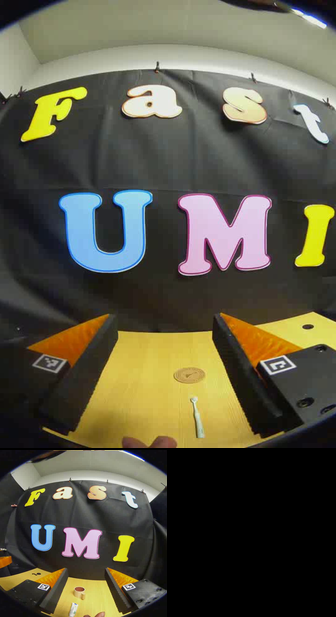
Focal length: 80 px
From the camera, how far is the spot at [93, 543]? No need to be exact.
Answer: Approximately 0.68 m
Give me the range from the camera to the spot at [85, 479]. No need to be exact.
Answer: Approximately 0.74 m
So how far away from us is the spot at [74, 523] in this picture? No need to be exact.
Answer: Approximately 0.71 m
The spot at [138, 559] is how far from the camera? No need to be exact.
Answer: Approximately 0.61 m
If you stretched a string from the spot at [140, 552] straight to the spot at [78, 511], how long would it be? No need to be exact.
Answer: Approximately 0.83 m
